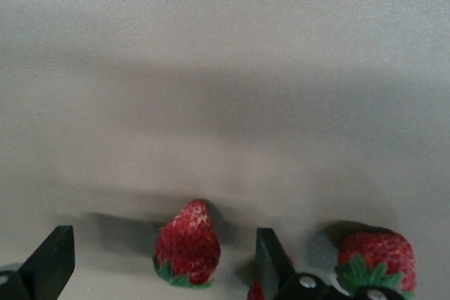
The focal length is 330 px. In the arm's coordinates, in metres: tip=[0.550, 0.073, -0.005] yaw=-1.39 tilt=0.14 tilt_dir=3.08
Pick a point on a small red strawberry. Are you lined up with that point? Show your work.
Small red strawberry: pixel (186, 251)
Where the gripper would land: (168, 236)
Gap right in the image ≈ 0.010 m
Gap up in the image ≈ 0.009 m, ignoring height (the point only appears below the landing spot because of the viewpoint)
Image right, in the arm's axes = (cos(yaw), sin(yaw)) = (cos(-1.39), sin(-1.39)) = (0.180, -0.984)
Image up, in the arm's axes = (-sin(yaw), cos(yaw)) = (0.984, 0.180)
Move = gap right × image right + gap up × image up = 0.010 × (0.180, -0.984) + 0.009 × (0.984, 0.180) = (0.011, -0.008) m
Goal = tip + move = (0.550, 0.073) + (0.011, -0.008) = (0.561, 0.065) m
Distance to move = √(0.011² + (-0.008)²) = 0.014 m
Lined up (within 0.02 m)? 0.014 < 0.02, so yes
